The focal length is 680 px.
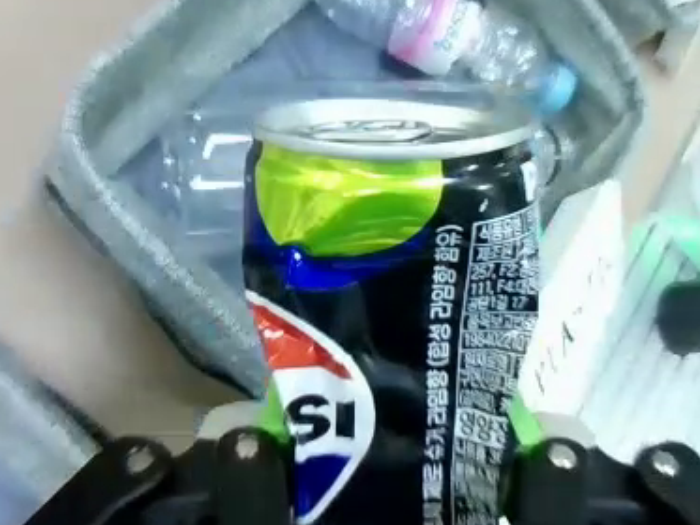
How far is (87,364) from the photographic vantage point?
1.061 feet

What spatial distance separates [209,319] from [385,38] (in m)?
0.20

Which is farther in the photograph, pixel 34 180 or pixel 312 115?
pixel 34 180

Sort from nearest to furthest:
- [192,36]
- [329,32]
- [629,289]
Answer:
[192,36] → [329,32] → [629,289]

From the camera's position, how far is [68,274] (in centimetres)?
32.6

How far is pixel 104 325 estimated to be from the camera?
1.081ft

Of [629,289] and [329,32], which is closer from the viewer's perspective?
[329,32]

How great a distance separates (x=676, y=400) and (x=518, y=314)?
0.66m

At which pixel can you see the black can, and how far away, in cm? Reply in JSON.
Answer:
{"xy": [391, 291], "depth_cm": 10.1}

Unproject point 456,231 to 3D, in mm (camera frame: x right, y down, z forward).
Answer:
(15, -4, 97)

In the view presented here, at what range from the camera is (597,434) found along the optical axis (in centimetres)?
61.2

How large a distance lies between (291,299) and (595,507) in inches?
2.39

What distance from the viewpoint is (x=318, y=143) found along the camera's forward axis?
97 millimetres

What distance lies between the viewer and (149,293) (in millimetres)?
289

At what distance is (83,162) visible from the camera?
223mm

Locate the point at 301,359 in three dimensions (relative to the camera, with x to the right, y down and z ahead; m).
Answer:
(-0.008, 0.015, 0.108)

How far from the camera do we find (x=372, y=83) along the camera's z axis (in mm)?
407

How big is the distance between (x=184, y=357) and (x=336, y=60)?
0.20 metres
